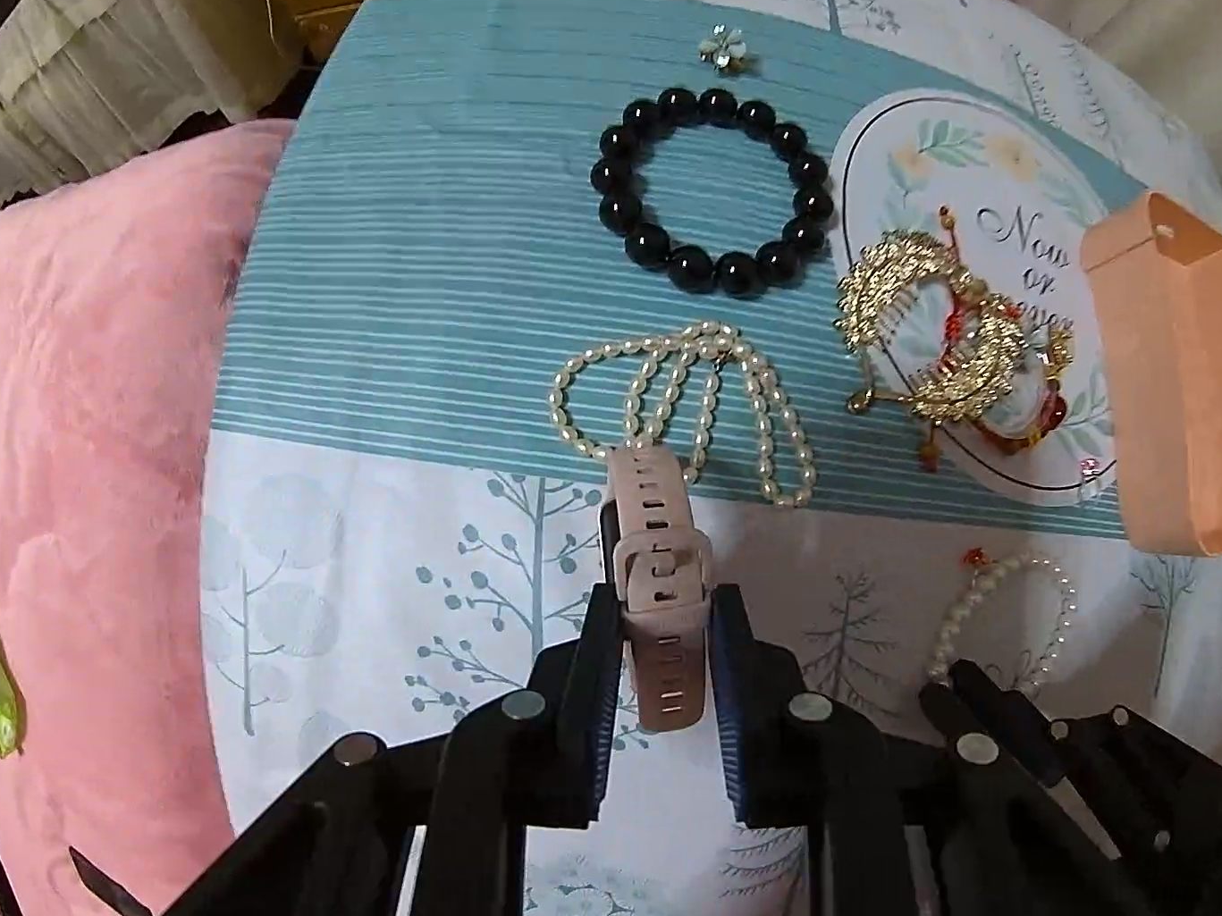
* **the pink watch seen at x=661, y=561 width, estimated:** 20 mm
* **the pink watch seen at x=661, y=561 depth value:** 111 mm
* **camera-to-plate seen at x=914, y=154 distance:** 195 mm
